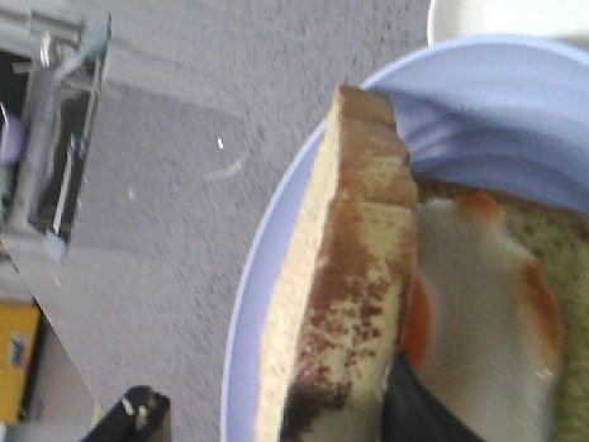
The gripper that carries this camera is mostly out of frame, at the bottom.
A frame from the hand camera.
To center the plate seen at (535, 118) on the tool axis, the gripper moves 80 millimetres right and 44 millimetres up.
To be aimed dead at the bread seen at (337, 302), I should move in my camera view up.
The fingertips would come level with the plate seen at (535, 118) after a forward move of 97 millimetres.
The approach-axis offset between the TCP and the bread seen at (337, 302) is 5 millimetres.
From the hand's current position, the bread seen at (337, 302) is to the right.
